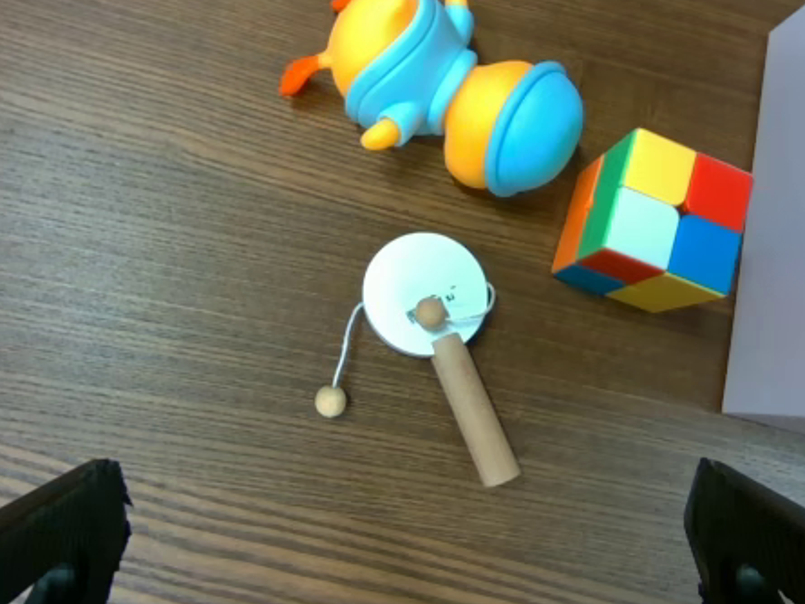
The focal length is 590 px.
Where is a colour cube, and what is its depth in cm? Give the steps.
Location: (652, 235)
Edges: (574, 196), (737, 250)
Apparent size = √((737 - 574)² + (250 - 196)²) = 172 px
True size ≈ 6.5 cm
Distance from the camera = focal length × true size / apparent size = 590 × 6.5 / 172 = 22.3 cm
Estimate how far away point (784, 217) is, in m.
0.246
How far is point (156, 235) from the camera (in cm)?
23.4
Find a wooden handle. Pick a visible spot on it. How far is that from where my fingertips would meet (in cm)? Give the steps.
Where the fingertips would meet: at (405, 489), depth ≈ 9.5 cm
Wooden handle: at (478, 424), depth ≈ 22.1 cm
Forward = object depth - fingertip depth = 22.1 - 9.5 = 12.6 cm
Right of the fingertips ≈ 2.6 cm
Down from the fingertips ≈ 2.0 cm
Total distance = √(forward² + right² + down²) = √(12.6² + 2.6² + 2.0²) = 13.0 cm
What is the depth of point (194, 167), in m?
0.241
